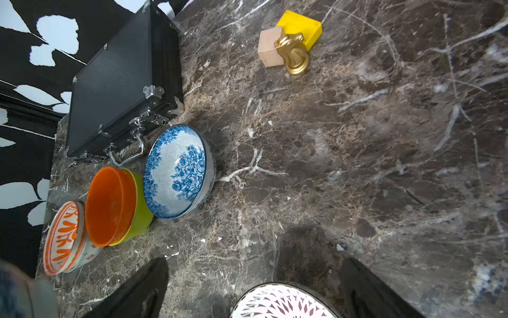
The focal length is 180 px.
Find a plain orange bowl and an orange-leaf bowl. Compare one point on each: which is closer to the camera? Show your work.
Plain orange bowl: at (109, 206), depth ≈ 29.9 cm
Orange-leaf bowl: at (62, 238), depth ≈ 34.4 cm
Comparison: 29.9 < 34.4
Answer: plain orange bowl
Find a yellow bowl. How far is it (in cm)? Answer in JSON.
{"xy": [141, 217], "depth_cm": 26.9}
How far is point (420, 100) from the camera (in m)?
0.172
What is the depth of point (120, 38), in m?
0.360
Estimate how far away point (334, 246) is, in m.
0.182
